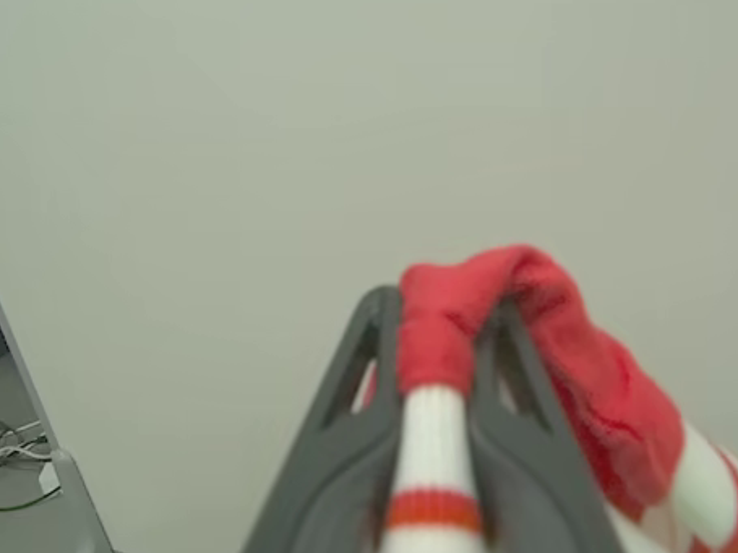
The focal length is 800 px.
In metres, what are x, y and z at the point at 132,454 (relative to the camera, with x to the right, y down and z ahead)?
(-0.295, 0.222, 1.027)

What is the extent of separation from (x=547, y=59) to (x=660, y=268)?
0.537 feet

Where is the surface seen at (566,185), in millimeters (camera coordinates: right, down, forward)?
(141, -65, 555)

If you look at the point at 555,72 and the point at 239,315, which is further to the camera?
the point at 239,315

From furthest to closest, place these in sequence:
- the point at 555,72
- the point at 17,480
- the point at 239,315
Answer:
the point at 17,480
the point at 239,315
the point at 555,72

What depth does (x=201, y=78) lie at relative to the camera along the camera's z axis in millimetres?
722

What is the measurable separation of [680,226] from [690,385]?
11.8 centimetres

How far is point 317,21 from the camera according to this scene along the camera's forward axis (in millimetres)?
628

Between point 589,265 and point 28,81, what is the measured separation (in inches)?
24.87

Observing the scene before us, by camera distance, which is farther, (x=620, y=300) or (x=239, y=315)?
(x=239, y=315)

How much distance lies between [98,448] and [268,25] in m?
0.65

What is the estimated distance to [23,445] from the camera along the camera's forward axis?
1.77 m

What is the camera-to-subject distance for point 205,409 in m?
0.90

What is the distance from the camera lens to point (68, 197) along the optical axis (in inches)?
35.61

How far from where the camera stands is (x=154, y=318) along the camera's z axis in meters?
0.89

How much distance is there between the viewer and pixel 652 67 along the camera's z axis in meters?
0.49

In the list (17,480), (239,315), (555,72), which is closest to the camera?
(555,72)

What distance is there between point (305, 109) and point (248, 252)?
0.543ft

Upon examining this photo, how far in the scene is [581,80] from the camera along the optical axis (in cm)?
52.2

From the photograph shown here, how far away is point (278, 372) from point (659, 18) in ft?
1.63

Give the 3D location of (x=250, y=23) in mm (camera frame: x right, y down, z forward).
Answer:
(-97, -211, 669)

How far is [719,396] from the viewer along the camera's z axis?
0.54 m

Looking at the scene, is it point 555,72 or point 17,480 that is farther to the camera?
point 17,480
